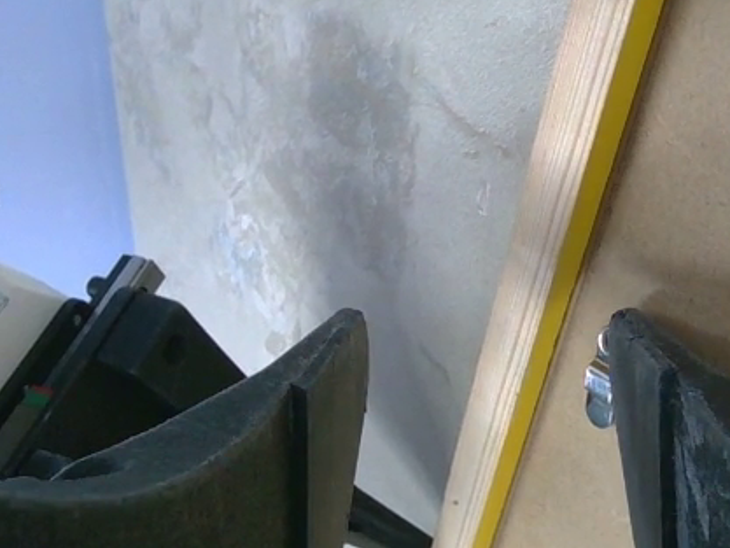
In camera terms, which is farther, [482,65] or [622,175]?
[482,65]

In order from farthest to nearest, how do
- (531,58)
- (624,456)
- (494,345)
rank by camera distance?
1. (494,345)
2. (531,58)
3. (624,456)

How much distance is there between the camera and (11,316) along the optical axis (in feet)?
0.58

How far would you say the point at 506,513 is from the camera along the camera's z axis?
21.4 centimetres

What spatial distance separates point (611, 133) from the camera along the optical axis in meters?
0.14

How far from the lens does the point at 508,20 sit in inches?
6.76

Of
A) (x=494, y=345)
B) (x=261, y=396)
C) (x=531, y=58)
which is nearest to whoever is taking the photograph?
(x=261, y=396)

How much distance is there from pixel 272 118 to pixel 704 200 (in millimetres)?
210

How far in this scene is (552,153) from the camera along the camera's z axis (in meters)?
0.16

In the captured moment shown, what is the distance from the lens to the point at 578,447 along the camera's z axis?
180 millimetres

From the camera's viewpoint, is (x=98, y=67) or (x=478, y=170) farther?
(x=98, y=67)

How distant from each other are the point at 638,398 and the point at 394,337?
0.476 ft

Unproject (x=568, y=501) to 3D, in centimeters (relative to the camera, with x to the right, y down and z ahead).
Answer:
(5.2, 5.8, 18.9)

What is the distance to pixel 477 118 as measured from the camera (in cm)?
19.0

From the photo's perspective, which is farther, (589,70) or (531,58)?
(531,58)

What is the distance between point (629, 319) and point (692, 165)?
31 mm

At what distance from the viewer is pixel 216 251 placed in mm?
420

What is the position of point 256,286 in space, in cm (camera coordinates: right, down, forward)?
(-4.9, 0.5, 37.3)

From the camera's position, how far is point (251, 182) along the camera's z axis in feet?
1.15

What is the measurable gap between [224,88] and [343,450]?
0.26 m

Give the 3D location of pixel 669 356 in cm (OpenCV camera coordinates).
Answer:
(4.5, 1.2, 10.7)

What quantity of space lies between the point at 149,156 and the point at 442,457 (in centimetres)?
32.7

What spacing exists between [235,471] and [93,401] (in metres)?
0.13
